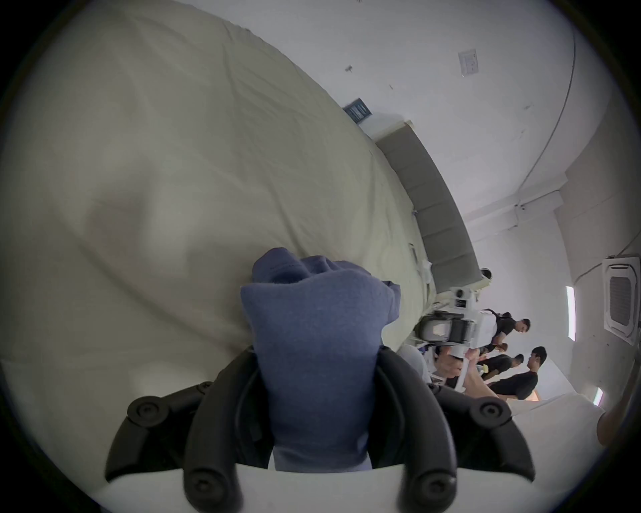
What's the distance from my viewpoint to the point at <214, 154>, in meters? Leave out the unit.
0.14
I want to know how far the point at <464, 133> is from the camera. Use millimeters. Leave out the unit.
1104
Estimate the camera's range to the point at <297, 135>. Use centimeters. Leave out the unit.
28
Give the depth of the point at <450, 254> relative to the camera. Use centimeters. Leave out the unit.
90
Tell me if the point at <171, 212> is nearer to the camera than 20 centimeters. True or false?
true
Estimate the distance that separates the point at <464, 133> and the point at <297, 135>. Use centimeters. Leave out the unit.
177
